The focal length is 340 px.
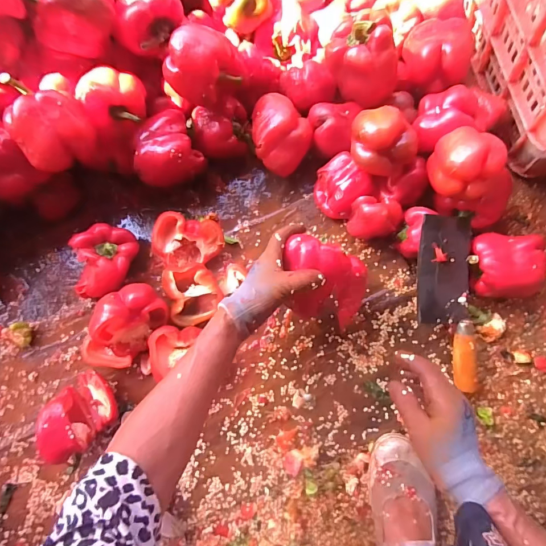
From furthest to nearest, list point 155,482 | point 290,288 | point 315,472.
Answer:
point 315,472 > point 290,288 > point 155,482

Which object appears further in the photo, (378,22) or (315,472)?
(315,472)

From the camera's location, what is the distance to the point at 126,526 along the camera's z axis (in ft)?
0.85

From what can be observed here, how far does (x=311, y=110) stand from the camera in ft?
1.68

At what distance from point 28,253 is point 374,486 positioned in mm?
676

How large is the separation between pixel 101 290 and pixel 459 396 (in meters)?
0.51

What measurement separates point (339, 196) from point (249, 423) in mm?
369

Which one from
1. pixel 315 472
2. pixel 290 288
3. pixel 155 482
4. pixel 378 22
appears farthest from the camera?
pixel 315 472

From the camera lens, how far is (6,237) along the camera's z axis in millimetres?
579

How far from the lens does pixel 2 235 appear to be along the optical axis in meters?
0.57

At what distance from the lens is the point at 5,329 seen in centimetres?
57.1

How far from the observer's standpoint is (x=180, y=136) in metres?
0.49

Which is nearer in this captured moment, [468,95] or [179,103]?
[468,95]

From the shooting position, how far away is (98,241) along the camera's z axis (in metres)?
0.53

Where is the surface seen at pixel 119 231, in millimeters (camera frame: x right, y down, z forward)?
(-239, -66, 535)

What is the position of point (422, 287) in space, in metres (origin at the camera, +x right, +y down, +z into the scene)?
(0.210, 0.020, 0.464)

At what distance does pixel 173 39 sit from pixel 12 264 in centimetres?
46.3

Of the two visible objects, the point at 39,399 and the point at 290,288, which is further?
the point at 39,399

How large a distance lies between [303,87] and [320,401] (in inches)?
18.84

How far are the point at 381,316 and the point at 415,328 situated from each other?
0.177 feet

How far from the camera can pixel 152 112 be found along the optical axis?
0.55 m

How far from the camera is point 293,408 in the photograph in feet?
1.69

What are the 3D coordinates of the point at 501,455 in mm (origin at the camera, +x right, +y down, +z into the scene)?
(342, 271, 496)
